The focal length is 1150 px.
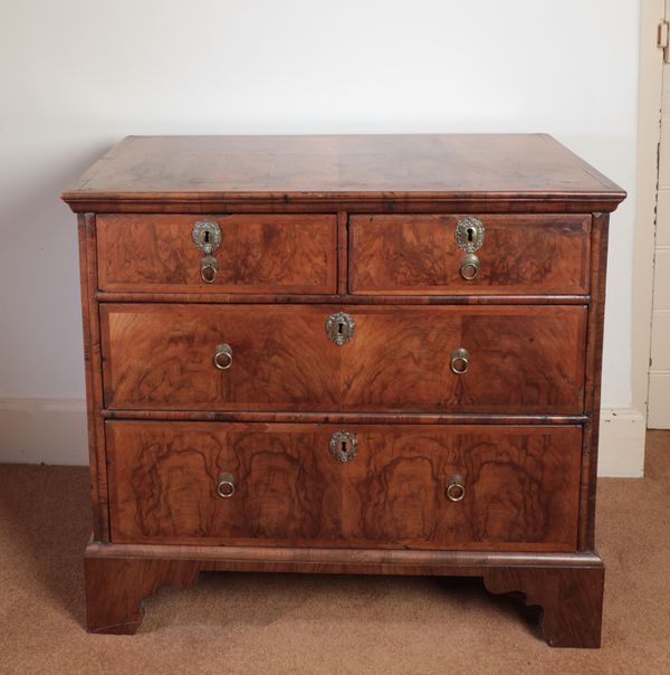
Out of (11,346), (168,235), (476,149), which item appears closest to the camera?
(168,235)

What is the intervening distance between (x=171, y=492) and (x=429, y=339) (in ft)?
2.06

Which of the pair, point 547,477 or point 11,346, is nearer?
point 547,477

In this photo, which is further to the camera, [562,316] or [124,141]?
[124,141]

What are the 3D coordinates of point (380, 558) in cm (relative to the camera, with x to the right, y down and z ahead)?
(9, 46, 242)

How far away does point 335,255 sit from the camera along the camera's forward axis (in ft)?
7.40

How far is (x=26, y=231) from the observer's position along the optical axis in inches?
123

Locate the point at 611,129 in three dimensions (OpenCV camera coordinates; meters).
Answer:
(0.71, -0.54, 2.98)

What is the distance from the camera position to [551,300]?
226 cm

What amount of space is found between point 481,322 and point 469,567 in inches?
20.6

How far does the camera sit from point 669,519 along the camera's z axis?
2.97 m

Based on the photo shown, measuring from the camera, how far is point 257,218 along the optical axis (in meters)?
2.24

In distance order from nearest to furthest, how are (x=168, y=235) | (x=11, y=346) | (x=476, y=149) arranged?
(x=168, y=235)
(x=476, y=149)
(x=11, y=346)

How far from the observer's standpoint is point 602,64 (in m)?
2.93

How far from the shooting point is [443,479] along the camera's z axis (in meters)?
2.38

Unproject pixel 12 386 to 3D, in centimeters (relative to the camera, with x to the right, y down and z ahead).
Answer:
(-91, 14, 326)

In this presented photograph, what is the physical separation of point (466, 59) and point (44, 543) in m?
1.60

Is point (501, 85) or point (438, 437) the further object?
point (501, 85)

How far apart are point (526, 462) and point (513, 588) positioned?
10.8 inches

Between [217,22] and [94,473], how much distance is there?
1215mm

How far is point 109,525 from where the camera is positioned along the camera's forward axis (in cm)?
243

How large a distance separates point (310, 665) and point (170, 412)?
59cm

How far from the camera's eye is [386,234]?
7.34 ft
